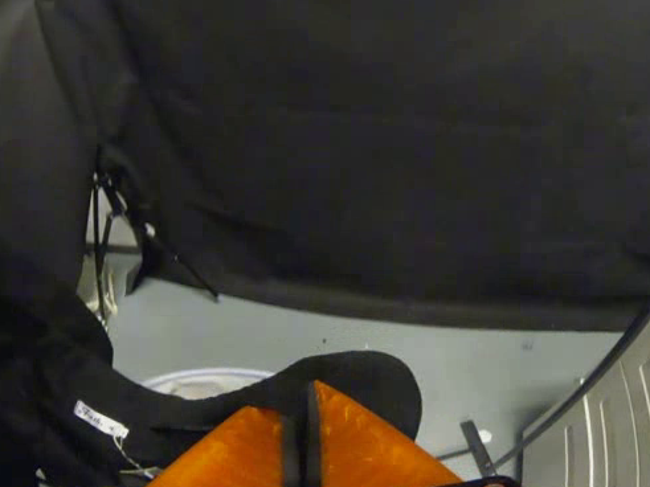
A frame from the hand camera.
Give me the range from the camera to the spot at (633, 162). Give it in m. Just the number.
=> 0.795
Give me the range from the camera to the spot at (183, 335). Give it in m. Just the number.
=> 1.185
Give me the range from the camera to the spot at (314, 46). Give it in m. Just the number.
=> 0.764
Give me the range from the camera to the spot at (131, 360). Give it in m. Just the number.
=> 1.109
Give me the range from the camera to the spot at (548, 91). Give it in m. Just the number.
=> 0.741
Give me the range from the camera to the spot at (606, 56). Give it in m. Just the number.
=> 0.651
